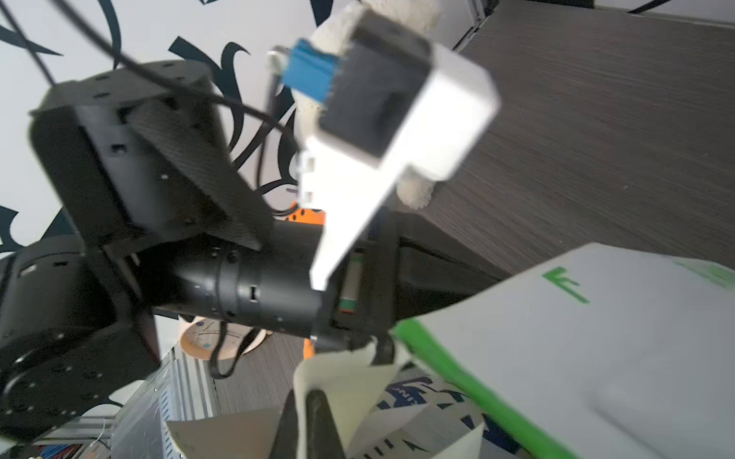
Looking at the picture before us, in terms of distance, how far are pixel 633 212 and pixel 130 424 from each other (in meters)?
0.817

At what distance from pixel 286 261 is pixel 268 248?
0.011 metres

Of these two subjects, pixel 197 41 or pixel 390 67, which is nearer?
pixel 390 67

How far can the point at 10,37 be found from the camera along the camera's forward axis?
259 mm

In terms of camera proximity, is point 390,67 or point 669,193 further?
point 669,193

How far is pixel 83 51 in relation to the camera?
11.74 inches

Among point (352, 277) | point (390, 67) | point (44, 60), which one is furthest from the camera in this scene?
point (44, 60)

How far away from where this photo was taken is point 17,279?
0.120 meters

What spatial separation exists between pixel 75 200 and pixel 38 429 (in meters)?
0.115

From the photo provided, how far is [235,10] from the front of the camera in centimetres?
36.3

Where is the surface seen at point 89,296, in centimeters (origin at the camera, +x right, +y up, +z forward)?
(-12.0, -2.7, 12.2)

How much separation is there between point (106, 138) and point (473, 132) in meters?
0.111

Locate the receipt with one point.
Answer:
(352, 379)

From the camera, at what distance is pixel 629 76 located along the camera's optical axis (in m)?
0.368

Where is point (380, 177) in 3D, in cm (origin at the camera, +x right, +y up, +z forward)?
(0.3, 1.5, 9.8)

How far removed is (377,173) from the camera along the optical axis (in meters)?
0.097

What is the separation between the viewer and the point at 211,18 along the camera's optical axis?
1.158 ft

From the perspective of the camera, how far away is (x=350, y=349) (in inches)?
4.58
